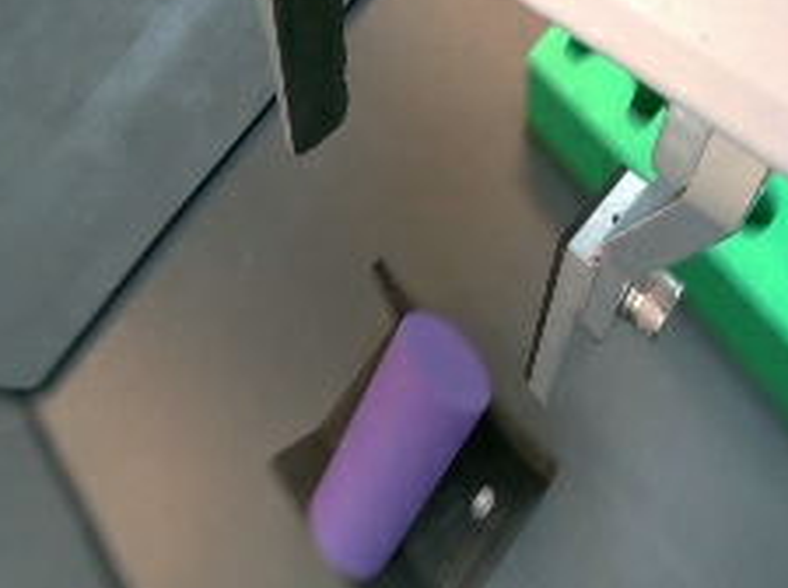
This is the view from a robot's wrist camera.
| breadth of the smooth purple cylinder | 46 mm |
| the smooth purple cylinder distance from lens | 236 mm |
